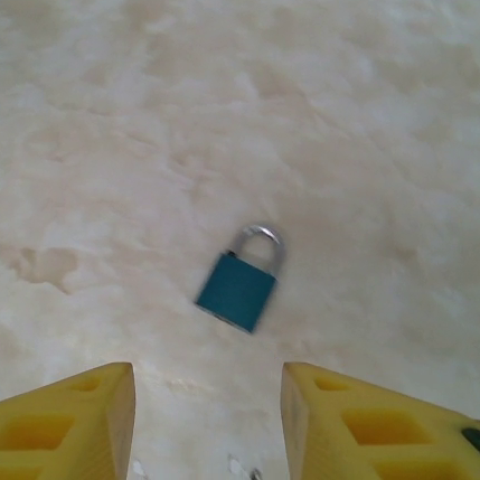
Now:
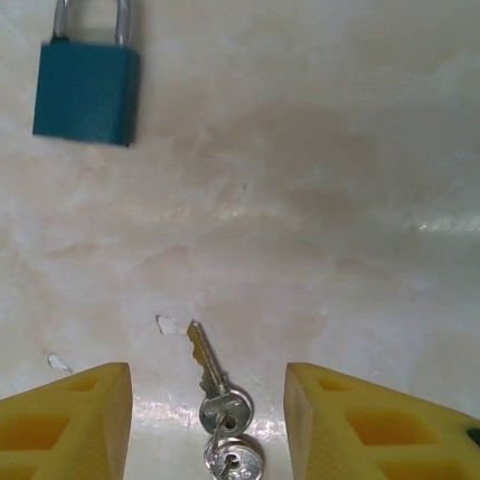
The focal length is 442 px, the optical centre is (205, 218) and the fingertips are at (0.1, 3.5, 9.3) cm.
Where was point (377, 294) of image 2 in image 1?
out of view
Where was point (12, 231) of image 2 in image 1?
[143, 356]
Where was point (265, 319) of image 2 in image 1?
out of view
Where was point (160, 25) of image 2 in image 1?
[293, 270]
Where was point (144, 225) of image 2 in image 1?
[243, 388]
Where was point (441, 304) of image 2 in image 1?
out of view
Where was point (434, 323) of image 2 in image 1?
out of view
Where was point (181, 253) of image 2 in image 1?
[263, 417]
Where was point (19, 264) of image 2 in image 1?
[139, 382]
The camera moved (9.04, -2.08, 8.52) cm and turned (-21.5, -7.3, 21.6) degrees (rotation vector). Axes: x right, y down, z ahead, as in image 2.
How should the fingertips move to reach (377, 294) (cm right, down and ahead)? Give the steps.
Same point in image 1: out of view, so can't triangulate
Estimated depth ≈ 14.5 cm
Right of the camera = (x − centre x) × depth / focal length = (377 − 205) × 14.5 / 442 = 5.6 cm
Down from the camera = (y − centre y) × depth / focal length = (294 − 218) × 14.5 / 442 = 2.5 cm
From the fingertips = (right, down, depth) − fingertips = (5.6, 2.5, 14.5) − (0.1, 3.5, 9.3) = (5.5, -1.0, 5.2) cm
If I closed now, would that point be between the fingertips? no
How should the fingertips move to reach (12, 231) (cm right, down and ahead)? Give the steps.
Same point in image 1: (143, 356)
Lens distortion: small
Without the rotation = (143, 356) rotated by (21.5, 7.3, -21.6) degrees = (223, 191)
Disparity in x = 223 − 12 = 211 px
Pixels from centre = 223 − 205 = 18 px
Depth = (focal length × move right − pixels from centre × move ahead) / disparity = (442 × 9.04 − 18 × 8.52) / 211 = (3995.68 − 153.36) / 211 = 3842.32 / 211 = 18.2 cm
Right of the camera = (x − centre x) × depth / focal length = (12 − 205) × 18.2 / 442 = -7.9 cm
Down from the camera = (y − centre y) × depth / focal length = (231 − 218) × 18.2 / 442 = 0.5 cm
From the fingertips = (right, down, depth) − fingertips = (-7.9, 0.5, 18.2) − (0.1, 3.5, 9.3) = (-8.0, -3.0, 8.9) cm
If I closed now, would that point be between the fingertips? no
